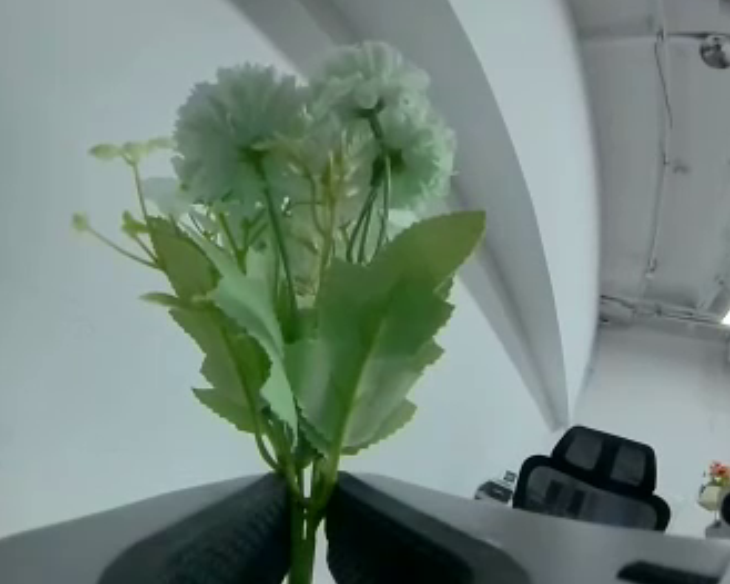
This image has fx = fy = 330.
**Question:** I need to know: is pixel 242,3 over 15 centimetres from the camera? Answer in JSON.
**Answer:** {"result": true}

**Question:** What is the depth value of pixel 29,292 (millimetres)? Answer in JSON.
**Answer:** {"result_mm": 209}

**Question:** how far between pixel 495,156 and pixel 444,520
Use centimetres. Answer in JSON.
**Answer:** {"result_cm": 69}

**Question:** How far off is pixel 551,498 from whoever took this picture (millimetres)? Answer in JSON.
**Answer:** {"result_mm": 960}

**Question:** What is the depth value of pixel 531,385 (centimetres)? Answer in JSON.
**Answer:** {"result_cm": 180}

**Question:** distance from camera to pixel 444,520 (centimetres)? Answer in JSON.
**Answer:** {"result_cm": 7}

